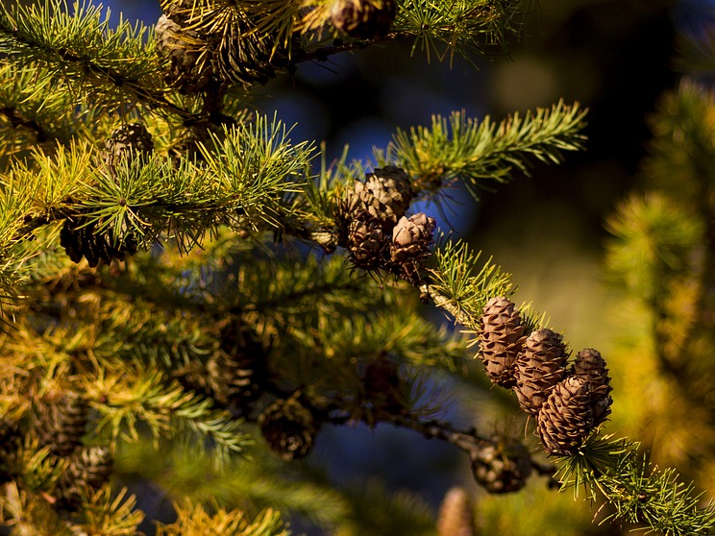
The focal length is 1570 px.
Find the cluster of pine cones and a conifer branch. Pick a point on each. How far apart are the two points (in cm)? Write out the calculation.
Cluster of pine cones: at (546, 377), depth: about 48.0 cm
Conifer branch: at (49, 38), depth: about 51.1 cm
Gap in the image plane: about 19.0 cm
Depth gap = 51.1 - 48.0 = 3.1 cm
Distance = sqrt(gap in the image plane^2 + depth gap^2) = sqrt(19.0^2 + 3.1^2) = 19.3 cm
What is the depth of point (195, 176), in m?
0.497
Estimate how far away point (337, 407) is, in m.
0.623
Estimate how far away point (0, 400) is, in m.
0.606
